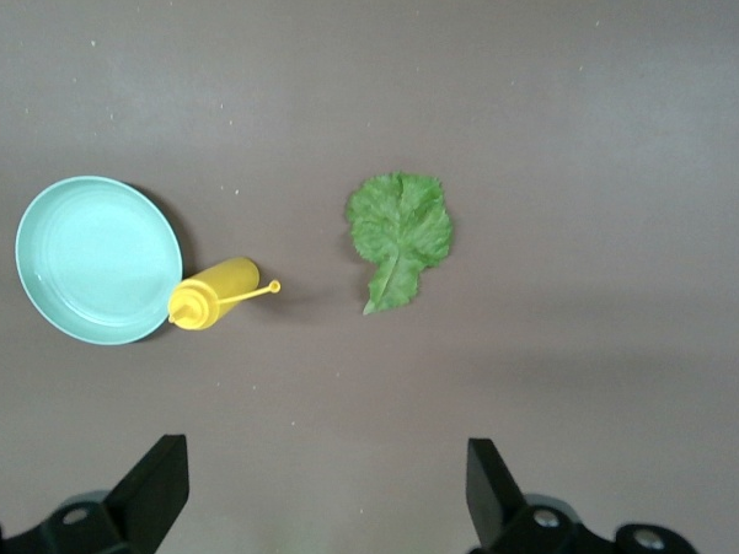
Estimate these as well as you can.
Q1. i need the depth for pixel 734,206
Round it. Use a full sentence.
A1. The range from the camera to pixel 734,206 is 53 cm.

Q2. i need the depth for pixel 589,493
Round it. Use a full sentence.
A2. The range from the camera to pixel 589,493 is 61 cm.

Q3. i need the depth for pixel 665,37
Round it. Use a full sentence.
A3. The range from the camera to pixel 665,37 is 50 cm.

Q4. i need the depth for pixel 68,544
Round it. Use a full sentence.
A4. The range from the camera to pixel 68,544 is 9 cm.

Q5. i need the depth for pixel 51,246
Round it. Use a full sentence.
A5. The range from the camera to pixel 51,246 is 56 cm.

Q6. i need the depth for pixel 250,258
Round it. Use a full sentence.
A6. The range from the camera to pixel 250,258 is 56 cm.

